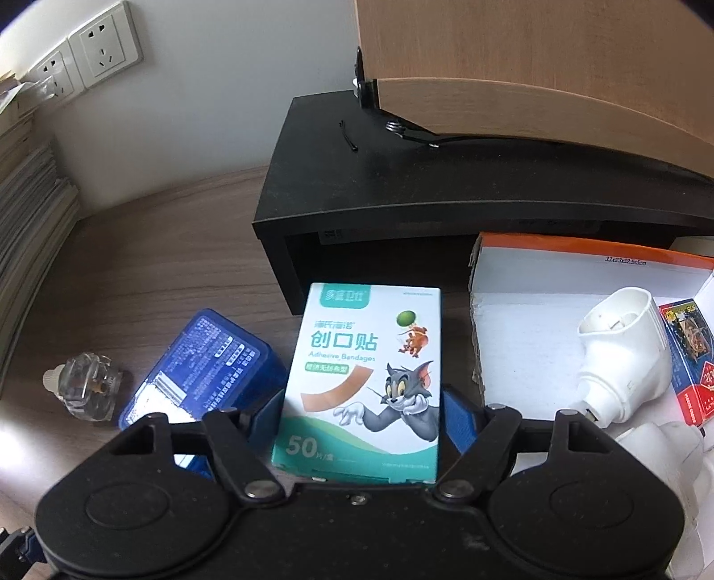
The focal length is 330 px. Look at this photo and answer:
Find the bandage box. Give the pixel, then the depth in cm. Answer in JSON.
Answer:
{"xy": [363, 379], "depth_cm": 14.6}

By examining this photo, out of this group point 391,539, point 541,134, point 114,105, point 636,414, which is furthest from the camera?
point 114,105

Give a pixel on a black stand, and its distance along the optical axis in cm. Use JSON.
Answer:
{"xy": [446, 188], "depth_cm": 15.2}

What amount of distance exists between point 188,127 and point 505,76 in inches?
12.34

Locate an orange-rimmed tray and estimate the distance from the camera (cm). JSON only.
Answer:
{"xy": [535, 250], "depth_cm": 16.8}

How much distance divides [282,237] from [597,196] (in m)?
0.176

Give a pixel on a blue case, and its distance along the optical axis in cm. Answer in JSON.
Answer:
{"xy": [210, 362], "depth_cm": 15.5}

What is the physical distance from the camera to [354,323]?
0.163m

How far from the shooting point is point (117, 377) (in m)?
0.185

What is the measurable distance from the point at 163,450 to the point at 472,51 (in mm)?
233

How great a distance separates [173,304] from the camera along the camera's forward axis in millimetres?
225

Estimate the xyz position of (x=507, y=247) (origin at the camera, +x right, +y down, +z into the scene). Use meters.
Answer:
(0.082, -0.036, 0.169)

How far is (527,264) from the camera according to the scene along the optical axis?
17.6cm

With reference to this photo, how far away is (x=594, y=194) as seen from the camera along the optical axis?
14.7 centimetres

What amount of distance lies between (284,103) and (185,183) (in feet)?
0.510

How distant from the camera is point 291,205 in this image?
0.152 m

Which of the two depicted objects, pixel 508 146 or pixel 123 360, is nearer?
pixel 508 146

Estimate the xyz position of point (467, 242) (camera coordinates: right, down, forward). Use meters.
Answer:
(0.079, -0.051, 0.231)

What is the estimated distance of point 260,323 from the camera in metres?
0.207

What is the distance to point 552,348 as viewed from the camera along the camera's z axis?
0.569 ft

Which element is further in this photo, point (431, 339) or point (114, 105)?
point (114, 105)
